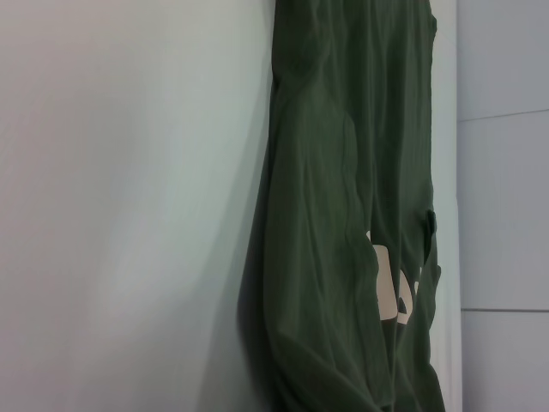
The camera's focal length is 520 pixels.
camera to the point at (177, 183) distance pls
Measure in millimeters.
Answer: 176 mm
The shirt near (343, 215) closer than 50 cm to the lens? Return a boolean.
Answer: True
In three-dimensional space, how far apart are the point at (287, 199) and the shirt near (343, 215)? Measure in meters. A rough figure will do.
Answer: 0.09 m
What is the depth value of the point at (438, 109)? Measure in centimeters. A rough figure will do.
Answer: 79 cm
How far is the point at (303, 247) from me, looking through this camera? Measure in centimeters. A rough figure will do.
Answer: 24 cm
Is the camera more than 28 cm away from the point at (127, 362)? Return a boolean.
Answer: False
